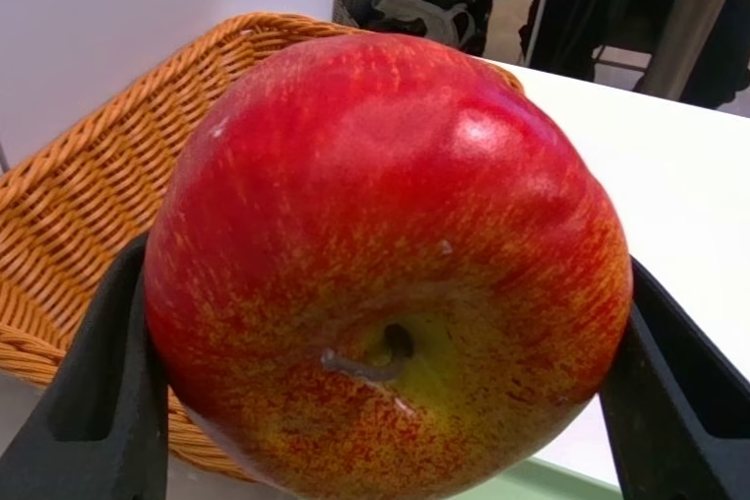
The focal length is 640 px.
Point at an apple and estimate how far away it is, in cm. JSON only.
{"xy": [389, 262], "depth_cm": 8.0}
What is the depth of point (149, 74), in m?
0.356
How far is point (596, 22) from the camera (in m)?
0.869
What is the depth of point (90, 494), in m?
0.072
